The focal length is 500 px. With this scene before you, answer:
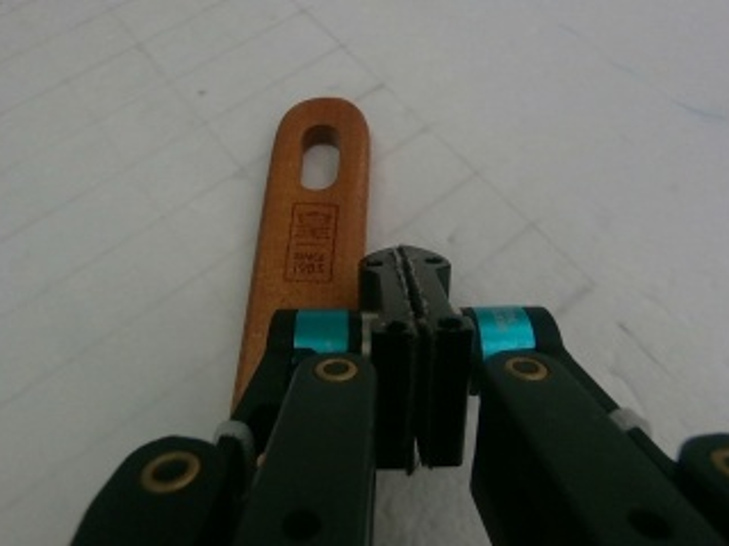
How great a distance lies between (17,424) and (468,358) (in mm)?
95

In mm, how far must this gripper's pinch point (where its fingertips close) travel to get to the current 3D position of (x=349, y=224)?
21

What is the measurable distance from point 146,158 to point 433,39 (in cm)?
9.0

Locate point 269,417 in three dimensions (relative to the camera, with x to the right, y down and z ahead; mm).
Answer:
(-13, 20, 69)

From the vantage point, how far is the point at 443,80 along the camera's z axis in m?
0.14

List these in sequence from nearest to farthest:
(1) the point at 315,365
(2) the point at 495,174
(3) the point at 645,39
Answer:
(1) the point at 315,365 → (2) the point at 495,174 → (3) the point at 645,39

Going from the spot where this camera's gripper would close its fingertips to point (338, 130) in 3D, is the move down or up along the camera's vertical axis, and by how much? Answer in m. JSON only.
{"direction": "up", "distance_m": 0.043}

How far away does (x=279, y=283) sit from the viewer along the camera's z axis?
110mm

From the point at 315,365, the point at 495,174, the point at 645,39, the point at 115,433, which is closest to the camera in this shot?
the point at 315,365

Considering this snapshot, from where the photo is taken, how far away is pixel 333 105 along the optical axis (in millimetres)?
132

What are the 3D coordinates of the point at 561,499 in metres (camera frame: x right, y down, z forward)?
(0.020, 0.023, 0.051)

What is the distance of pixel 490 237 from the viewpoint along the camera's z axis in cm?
12.1

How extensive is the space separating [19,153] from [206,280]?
0.07 meters

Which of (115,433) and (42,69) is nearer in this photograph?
(115,433)

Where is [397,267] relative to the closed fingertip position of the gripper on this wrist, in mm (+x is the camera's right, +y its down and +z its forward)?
(1, -7, -18)

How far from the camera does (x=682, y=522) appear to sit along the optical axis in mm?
46

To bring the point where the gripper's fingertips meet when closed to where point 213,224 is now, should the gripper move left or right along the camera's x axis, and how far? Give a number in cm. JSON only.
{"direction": "left", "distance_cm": 4.3}

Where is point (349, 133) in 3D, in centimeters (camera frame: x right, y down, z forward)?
(-0.4, -3.6, 12.8)

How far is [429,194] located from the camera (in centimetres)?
12.6

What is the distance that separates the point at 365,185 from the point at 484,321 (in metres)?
0.06

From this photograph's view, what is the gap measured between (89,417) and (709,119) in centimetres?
17.2

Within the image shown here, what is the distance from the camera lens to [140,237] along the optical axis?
0.392 feet

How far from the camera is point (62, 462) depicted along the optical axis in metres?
0.10

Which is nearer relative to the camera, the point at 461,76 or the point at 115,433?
the point at 115,433

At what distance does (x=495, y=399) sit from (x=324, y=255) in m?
0.05

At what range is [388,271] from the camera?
9.2 cm

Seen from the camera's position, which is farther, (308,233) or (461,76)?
(461,76)
